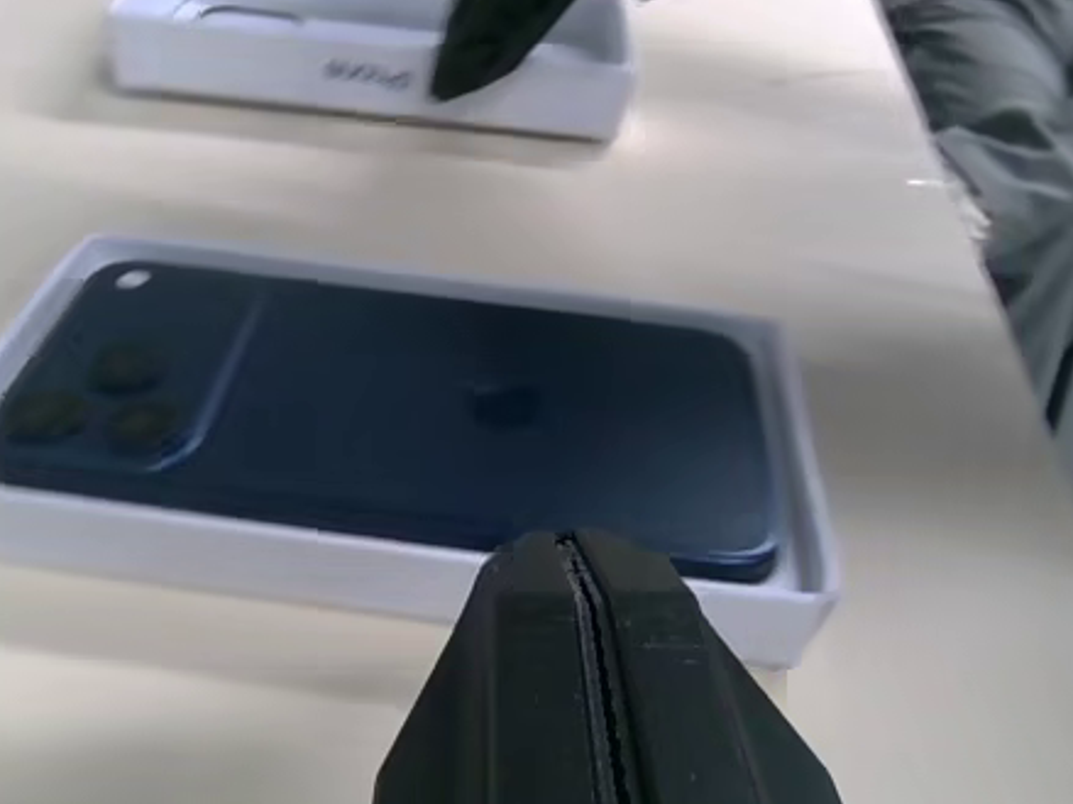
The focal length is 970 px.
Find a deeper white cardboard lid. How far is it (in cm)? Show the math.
Pixel: (255, 52)
Opposite edges: (112, 9), (634, 67)
Apparent span = sqrt((634 - 112)^2 + (67 - 9)^2) = 525 px
Actual span: about 17.7 cm
Depth = focal length * actual span / apparent span = 970 * 17.7 / 525 = 32.7 cm
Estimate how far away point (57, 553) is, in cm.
18.0
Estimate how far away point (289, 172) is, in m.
0.30
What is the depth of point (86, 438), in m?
0.18
